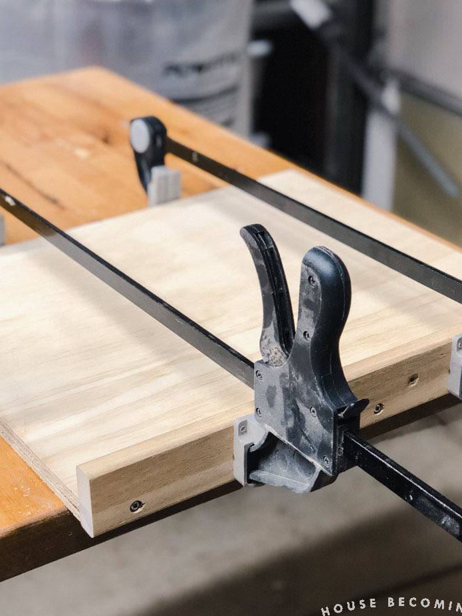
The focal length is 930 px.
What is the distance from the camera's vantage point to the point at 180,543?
5.52 feet

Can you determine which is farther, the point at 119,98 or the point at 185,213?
the point at 119,98

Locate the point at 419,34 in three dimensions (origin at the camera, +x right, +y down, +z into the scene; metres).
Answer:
(0.46, -0.67, 2.30)

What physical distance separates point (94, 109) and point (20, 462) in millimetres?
784

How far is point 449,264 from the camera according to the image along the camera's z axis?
886 mm

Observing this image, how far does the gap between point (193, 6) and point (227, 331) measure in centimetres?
123

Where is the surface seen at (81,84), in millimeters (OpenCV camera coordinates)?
(-231, -346, 1436)

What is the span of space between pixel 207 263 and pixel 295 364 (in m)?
0.33

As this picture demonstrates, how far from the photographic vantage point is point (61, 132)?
126 cm

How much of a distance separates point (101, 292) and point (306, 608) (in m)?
0.92

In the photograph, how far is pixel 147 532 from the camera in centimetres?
173

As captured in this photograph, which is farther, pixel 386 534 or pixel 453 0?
pixel 453 0

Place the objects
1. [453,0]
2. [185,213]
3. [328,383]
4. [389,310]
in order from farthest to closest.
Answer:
1. [453,0]
2. [185,213]
3. [389,310]
4. [328,383]

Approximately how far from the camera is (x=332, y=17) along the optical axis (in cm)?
246

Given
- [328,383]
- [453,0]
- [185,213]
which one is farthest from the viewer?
[453,0]

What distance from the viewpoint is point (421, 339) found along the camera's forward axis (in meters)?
0.71

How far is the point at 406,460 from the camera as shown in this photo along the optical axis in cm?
186

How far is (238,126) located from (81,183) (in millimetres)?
1039

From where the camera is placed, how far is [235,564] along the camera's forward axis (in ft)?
5.38

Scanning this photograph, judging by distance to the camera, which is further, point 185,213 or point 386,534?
point 386,534

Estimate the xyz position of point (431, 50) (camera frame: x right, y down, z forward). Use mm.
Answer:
(483, -623, 2273)

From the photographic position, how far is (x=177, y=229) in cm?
96

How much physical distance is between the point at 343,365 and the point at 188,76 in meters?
1.29
